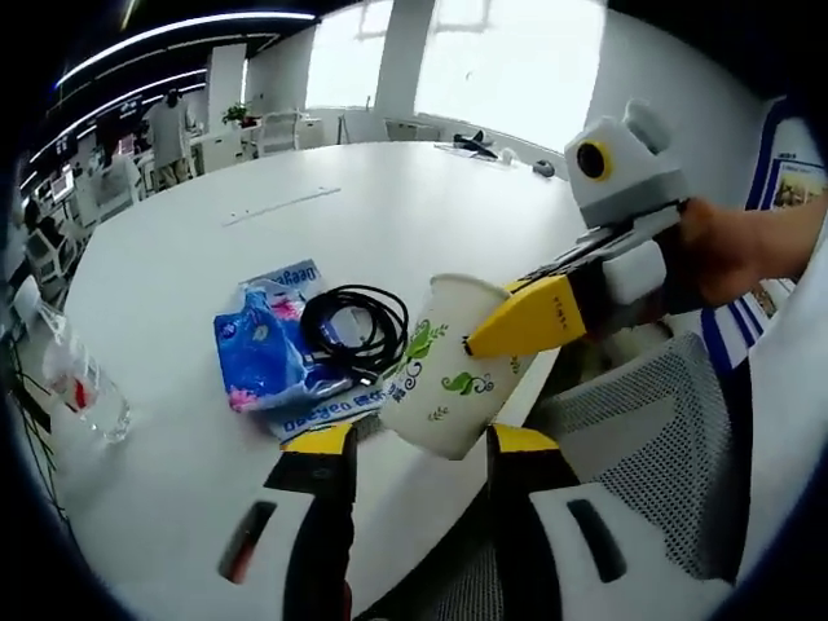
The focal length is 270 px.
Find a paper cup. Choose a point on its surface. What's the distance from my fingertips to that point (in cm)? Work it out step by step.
Where the fingertips would meet: at (417, 413), depth ≈ 12.4 cm
Paper cup: at (446, 393), depth ≈ 11.5 cm
Ahead = object depth − fingertip depth = 11.5 − 12.4 = -0.9 cm
Right of the fingertips ≈ 1.3 cm
Down from the fingertips ≈ -1.3 cm
Total distance = √(ahead² + right² + down²) = √((-0.9)² + 1.3² + (-1.3)²) = 2.0 cm
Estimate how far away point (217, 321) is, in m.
0.219
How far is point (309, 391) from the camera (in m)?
0.180
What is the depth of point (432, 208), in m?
0.576
